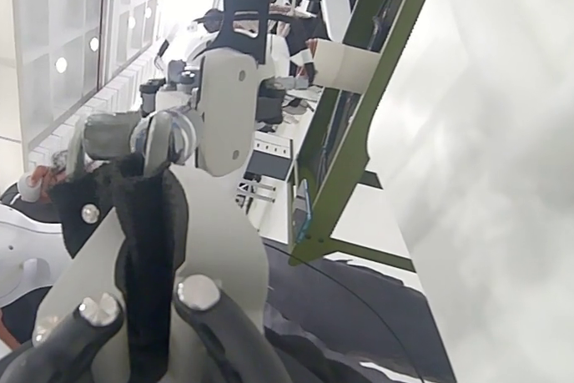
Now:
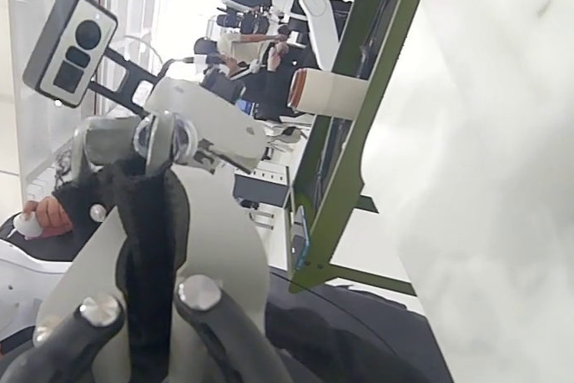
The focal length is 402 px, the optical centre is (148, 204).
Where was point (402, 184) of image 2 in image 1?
[407, 163]
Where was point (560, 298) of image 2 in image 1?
[558, 277]
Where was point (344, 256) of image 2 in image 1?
[345, 230]
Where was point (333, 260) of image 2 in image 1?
[334, 234]
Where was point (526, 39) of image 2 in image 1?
[543, 16]
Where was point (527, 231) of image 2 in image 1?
[530, 210]
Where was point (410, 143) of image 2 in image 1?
[419, 118]
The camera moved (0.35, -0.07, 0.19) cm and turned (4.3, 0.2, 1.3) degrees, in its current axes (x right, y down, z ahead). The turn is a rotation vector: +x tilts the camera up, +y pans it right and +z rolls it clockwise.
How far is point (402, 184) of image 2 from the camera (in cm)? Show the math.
Match in image 1: (407, 163)
Lens distortion: small
Corrected for the turn = (407, 163) rotated by (-4.3, -0.2, -1.3) degrees = (403, 188)
Shift in y = 188 - 184 = 4 px, too small to triangulate
Depth by eye ~ 40.3 cm
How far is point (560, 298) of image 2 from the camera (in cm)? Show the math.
Match in image 1: (558, 277)
Lens distortion: too large to triangulate
Depth by eye ~ 19.4 cm
